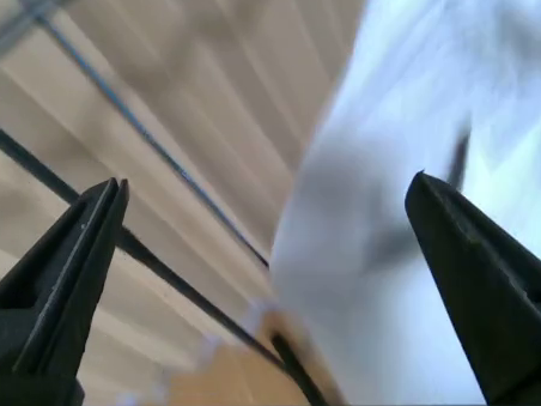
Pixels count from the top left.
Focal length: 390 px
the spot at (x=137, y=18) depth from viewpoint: 66 cm
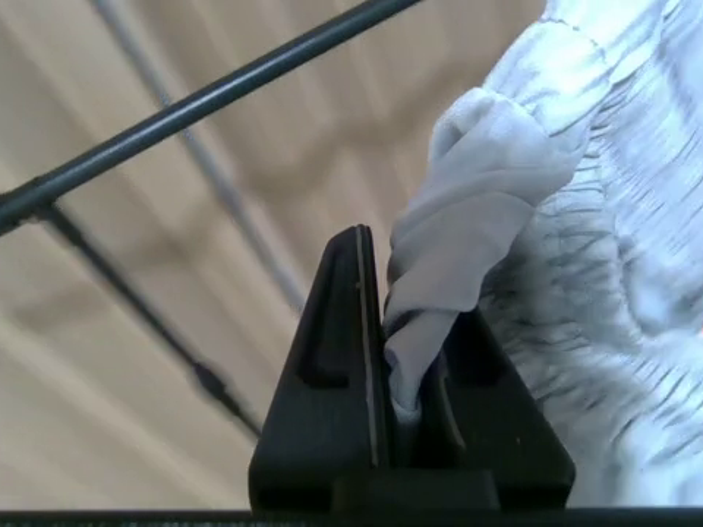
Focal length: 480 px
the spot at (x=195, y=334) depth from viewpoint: 84 cm
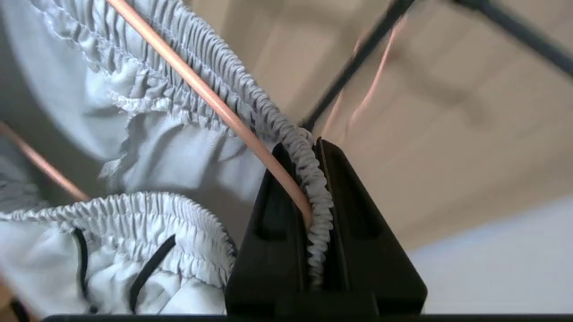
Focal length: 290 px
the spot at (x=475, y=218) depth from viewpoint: 93 cm
